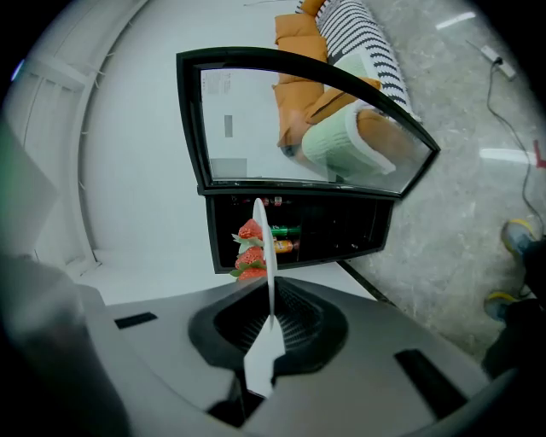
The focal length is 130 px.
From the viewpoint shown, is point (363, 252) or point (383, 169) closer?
point (383, 169)

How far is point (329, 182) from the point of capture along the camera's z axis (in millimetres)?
465

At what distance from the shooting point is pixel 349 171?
0.480 m

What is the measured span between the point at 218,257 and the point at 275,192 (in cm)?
34.8

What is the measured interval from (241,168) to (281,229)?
42.2cm

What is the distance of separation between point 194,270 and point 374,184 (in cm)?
141.7

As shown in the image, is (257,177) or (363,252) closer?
(257,177)

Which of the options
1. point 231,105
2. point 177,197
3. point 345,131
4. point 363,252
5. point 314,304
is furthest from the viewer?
point 177,197

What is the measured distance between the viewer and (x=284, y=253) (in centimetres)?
64.6

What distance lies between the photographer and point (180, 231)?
2.907 ft

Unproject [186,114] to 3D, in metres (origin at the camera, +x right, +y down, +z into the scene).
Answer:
(-0.189, -0.218, 0.203)

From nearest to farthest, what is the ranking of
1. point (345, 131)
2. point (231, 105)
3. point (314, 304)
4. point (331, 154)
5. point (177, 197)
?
1. point (314, 304)
2. point (231, 105)
3. point (345, 131)
4. point (331, 154)
5. point (177, 197)

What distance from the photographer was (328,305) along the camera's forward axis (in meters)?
0.060

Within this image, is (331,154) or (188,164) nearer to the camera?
(331,154)

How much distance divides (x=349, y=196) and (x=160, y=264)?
1.490 m

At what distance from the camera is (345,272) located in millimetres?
949

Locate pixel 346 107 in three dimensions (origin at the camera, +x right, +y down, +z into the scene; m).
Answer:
(0.253, -0.379, 0.333)

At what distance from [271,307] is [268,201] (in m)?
0.512

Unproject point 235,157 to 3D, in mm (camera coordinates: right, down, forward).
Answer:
(-110, -169, 344)

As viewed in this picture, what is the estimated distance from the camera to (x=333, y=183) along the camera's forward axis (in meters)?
0.464

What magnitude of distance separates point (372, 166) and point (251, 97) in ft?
1.825

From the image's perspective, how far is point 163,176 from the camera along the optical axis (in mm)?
766

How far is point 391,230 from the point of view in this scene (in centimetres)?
67.8
